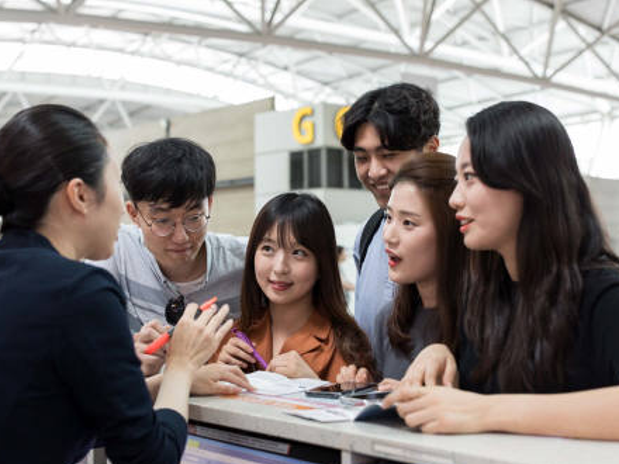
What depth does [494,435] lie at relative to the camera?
4.10 feet

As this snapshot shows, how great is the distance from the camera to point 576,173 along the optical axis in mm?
1467

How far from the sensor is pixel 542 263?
1437mm

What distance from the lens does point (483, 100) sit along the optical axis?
2408 centimetres

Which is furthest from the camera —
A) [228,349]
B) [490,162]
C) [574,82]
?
[574,82]

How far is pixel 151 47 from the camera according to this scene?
23.9 metres

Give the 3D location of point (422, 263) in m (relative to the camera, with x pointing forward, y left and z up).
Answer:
(1.90, -0.27, -0.07)

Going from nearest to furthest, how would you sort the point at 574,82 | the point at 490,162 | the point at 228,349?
1. the point at 490,162
2. the point at 228,349
3. the point at 574,82

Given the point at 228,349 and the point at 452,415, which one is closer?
the point at 452,415

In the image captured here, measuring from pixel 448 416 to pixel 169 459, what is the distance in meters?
0.46

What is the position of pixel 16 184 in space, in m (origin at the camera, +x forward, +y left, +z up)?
(1.39, 0.51, 0.08)

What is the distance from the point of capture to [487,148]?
1.45 metres

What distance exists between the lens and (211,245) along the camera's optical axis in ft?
8.72

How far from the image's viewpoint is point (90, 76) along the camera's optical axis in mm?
25219

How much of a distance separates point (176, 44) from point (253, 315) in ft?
75.5

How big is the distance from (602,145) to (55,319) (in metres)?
23.8

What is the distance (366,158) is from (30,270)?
52.6 inches

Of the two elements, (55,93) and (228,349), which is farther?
(55,93)

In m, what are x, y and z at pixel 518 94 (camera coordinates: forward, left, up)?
(23.79, -6.16, 4.04)

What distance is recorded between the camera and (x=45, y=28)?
2196 cm

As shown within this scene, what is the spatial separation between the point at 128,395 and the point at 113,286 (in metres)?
0.18

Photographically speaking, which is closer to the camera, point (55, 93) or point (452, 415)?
point (452, 415)

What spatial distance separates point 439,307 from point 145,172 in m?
0.93
